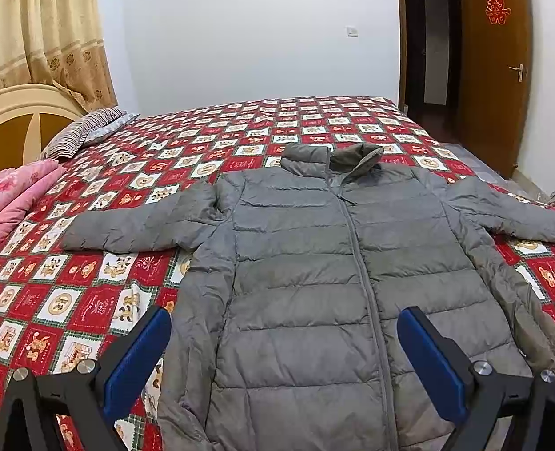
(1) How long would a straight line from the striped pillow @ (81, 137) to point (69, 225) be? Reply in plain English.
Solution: Just about 917 millimeters.
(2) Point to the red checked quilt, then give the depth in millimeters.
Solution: (58, 292), 350 millimeters
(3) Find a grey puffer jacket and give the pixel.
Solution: (315, 288)
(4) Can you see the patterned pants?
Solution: No
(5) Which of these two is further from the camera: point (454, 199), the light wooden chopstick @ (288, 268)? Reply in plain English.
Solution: I can't see the light wooden chopstick here.
